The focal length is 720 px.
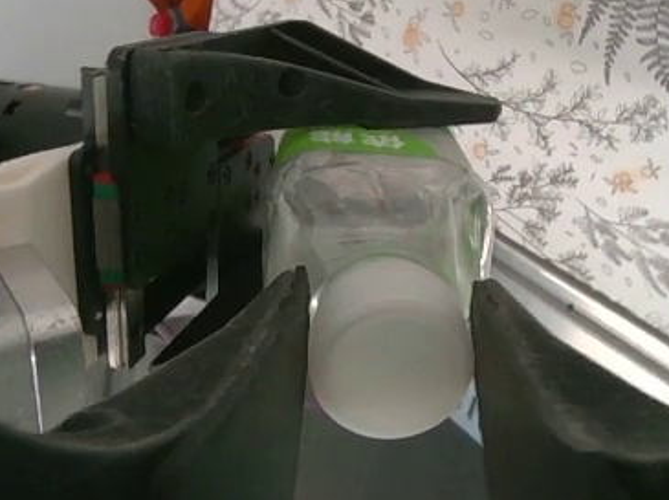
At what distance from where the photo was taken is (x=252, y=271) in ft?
0.787

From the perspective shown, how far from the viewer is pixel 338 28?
1.704ft

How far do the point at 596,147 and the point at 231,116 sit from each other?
0.255m

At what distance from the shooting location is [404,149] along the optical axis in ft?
0.650

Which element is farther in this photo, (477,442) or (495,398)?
(477,442)

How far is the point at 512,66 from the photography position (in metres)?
0.409

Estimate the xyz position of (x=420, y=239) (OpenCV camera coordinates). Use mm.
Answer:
(20, -3, 165)

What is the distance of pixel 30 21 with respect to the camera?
24.43 inches

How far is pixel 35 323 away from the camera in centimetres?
13.5

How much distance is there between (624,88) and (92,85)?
0.918 ft

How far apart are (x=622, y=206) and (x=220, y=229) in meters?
0.232

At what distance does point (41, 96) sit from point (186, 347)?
88mm

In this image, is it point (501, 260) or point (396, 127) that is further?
point (501, 260)

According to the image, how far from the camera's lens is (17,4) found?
608 mm

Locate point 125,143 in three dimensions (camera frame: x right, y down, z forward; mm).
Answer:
(-48, -25, 172)

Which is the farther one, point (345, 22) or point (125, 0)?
point (125, 0)

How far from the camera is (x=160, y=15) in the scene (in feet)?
2.259

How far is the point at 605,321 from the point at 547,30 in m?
0.165

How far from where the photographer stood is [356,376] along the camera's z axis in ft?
0.462

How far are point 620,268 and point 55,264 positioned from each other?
295 mm

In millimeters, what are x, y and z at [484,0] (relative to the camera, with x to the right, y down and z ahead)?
(90, -149, 416)

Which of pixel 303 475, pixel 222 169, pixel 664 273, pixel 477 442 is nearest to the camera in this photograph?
pixel 222 169

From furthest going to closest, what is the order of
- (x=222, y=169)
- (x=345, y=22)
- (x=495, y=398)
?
(x=345, y=22), (x=222, y=169), (x=495, y=398)
